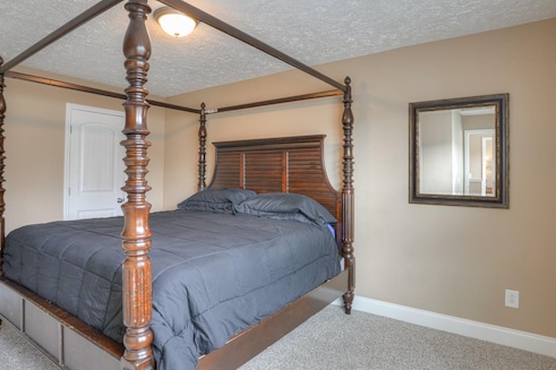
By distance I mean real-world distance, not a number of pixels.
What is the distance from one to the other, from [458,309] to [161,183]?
3.92 meters

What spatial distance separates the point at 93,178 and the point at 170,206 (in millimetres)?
1144

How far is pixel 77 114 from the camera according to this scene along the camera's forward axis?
3834 millimetres

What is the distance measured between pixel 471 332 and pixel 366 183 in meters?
1.41

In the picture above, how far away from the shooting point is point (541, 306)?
2551mm

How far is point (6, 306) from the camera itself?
2222 mm

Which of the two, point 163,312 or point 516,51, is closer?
point 163,312

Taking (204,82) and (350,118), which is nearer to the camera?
(350,118)

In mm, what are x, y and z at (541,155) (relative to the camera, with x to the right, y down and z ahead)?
(1857, -214, 2511)

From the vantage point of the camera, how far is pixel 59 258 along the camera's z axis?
1.92 meters

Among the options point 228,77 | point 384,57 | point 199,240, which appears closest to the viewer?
point 199,240

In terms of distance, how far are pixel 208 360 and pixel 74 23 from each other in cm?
178

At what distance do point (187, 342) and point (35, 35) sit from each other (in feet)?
8.86

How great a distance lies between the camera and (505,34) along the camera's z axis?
2612 millimetres

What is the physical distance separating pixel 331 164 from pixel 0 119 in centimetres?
278

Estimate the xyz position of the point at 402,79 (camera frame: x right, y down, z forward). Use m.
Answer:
(1.09, -0.94, 3.03)

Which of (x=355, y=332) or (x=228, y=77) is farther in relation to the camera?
(x=228, y=77)

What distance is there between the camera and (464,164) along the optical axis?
9.10ft

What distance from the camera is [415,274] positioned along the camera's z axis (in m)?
3.01

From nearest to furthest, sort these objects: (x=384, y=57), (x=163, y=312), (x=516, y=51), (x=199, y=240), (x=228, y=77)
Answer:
(x=163, y=312) → (x=199, y=240) → (x=516, y=51) → (x=384, y=57) → (x=228, y=77)

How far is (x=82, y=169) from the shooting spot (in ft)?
12.8

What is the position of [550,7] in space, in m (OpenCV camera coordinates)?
(1.80, -1.18, 2.31)

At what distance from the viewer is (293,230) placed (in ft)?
8.47
